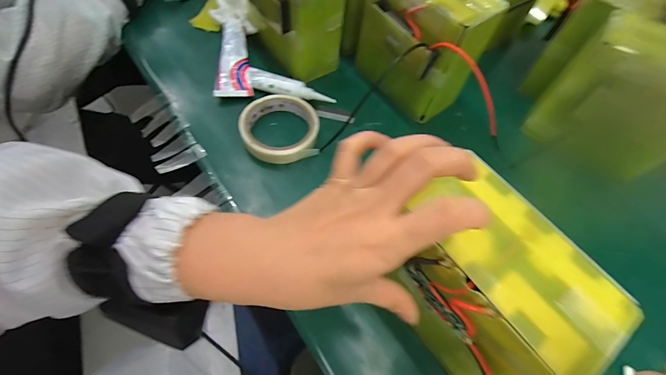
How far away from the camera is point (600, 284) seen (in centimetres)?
18.1

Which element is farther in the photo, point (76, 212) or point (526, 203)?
point (526, 203)

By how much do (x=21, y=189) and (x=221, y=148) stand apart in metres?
0.240

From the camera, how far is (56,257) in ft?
0.521

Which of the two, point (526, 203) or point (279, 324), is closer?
point (526, 203)

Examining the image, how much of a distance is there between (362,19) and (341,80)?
0.271 ft

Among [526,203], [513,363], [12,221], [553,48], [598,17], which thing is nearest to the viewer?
[12,221]

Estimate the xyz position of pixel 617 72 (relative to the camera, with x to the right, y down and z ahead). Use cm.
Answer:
(28.8, -11.7, 31.3)

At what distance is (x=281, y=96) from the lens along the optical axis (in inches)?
15.80

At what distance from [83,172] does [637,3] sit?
0.542 meters

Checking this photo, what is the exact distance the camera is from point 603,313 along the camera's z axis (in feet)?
0.564

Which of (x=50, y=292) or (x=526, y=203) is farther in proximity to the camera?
(x=526, y=203)

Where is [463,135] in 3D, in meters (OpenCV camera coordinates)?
(0.179, -0.071, 0.424)

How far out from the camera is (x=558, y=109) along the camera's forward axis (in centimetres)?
37.7

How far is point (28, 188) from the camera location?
0.494 ft

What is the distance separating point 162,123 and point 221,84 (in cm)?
8.8

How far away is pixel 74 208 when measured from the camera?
0.163m

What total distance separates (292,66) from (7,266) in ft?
1.174

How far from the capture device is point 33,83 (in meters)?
0.330

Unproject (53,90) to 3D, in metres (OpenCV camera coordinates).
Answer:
(-0.325, -0.113, 0.359)

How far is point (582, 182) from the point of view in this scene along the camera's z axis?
397 millimetres

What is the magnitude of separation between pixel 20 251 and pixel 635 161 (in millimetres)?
542

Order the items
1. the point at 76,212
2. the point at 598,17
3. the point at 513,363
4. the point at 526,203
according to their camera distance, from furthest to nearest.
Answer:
the point at 598,17 > the point at 526,203 > the point at 513,363 > the point at 76,212
